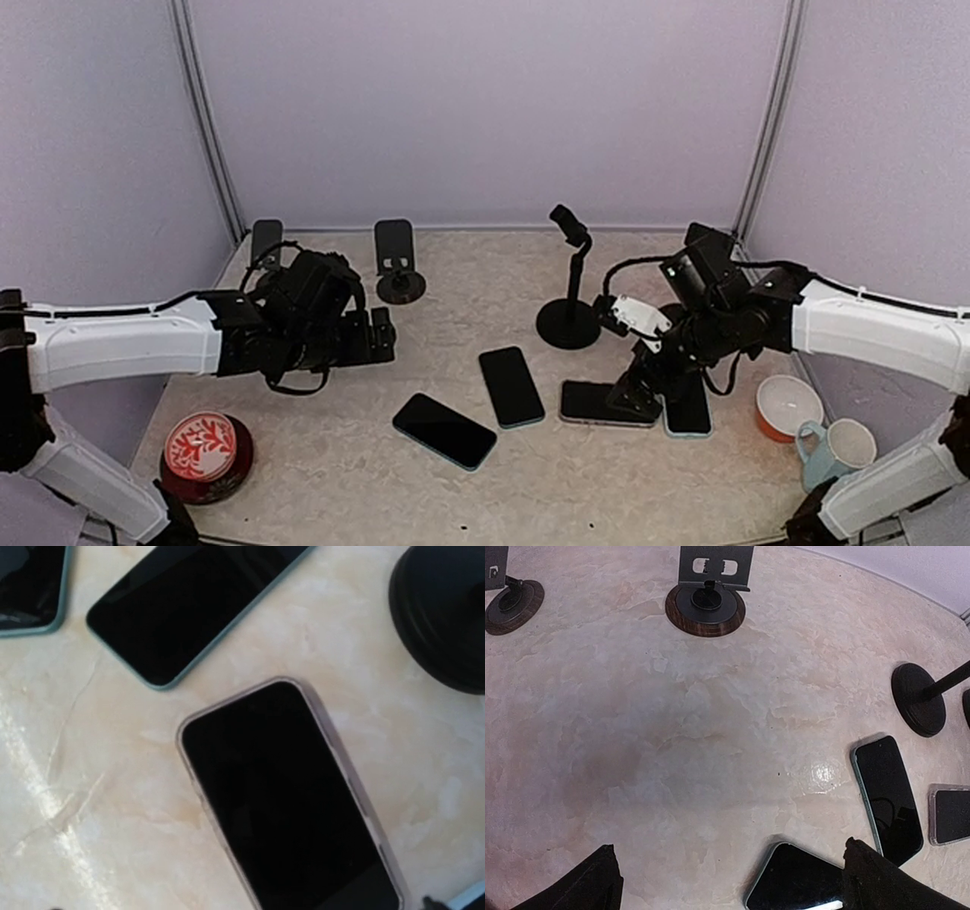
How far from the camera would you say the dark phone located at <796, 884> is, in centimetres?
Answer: Roughly 20.2 cm.
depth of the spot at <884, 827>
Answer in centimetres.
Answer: The spot at <884, 827> sits about 23.7 cm away.
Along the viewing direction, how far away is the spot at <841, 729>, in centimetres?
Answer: Around 27.3 cm.
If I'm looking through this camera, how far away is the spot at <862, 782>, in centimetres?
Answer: Maybe 24.9 cm.
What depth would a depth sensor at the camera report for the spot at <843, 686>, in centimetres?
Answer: Depth: 29.4 cm.
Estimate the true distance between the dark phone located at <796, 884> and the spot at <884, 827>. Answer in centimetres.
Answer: My estimate is 11.6 cm.
